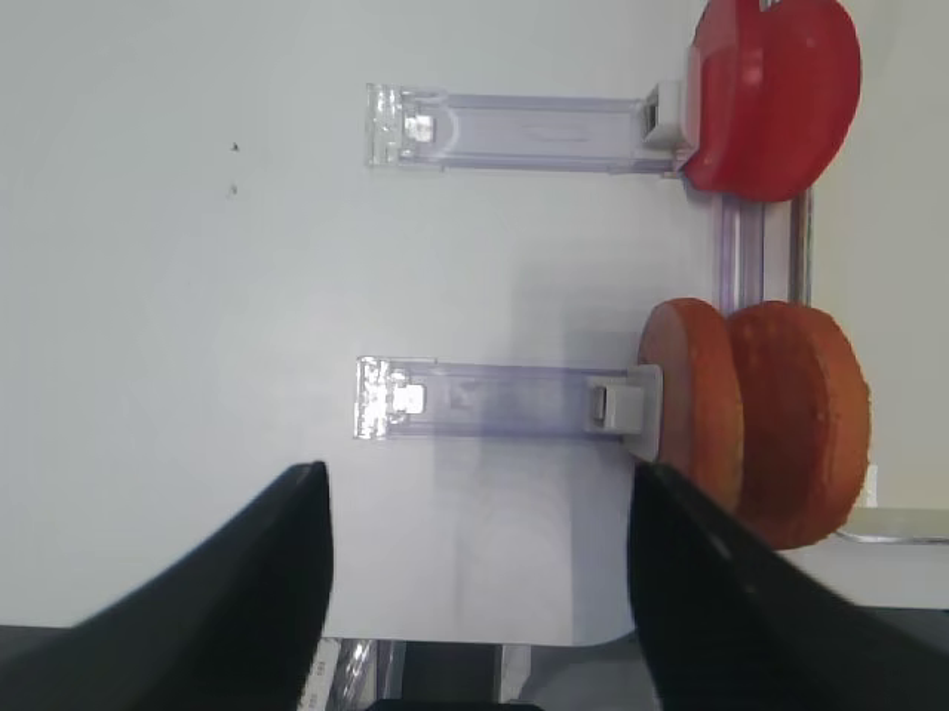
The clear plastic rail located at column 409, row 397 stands 5.1 centimeters high.
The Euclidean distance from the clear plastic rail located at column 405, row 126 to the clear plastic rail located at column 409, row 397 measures 12.9 centimeters.
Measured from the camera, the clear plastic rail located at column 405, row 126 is 34.6 centimeters away.
